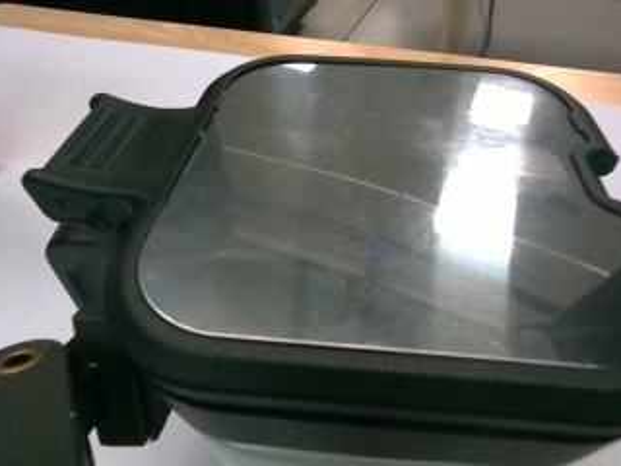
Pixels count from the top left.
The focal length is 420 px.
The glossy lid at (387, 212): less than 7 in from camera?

Yes

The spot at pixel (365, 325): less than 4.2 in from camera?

Yes

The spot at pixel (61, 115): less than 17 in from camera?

Yes

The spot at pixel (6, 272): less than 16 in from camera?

Yes

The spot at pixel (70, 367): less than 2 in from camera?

No

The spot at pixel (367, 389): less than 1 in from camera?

No

